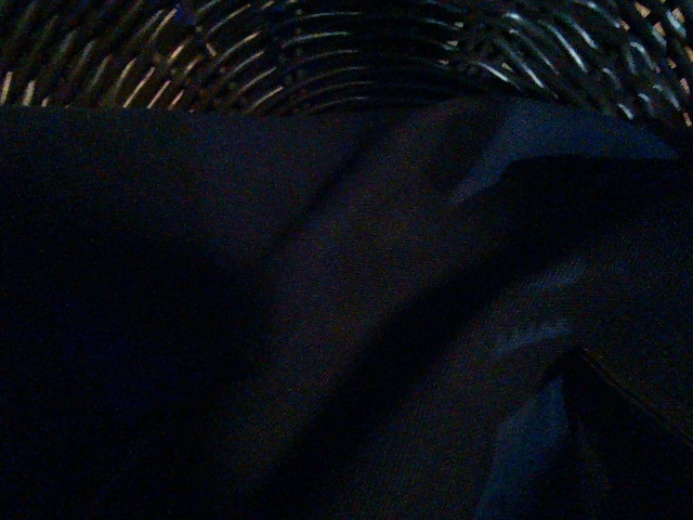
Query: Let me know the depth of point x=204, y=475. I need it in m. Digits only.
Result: 0.077
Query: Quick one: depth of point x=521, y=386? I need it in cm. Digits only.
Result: 9.2
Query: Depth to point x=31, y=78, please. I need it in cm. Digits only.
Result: 16.8
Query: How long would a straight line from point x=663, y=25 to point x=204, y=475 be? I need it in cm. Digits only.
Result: 22.6
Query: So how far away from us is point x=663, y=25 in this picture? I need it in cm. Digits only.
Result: 17.4
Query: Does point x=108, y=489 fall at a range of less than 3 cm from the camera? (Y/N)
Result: N
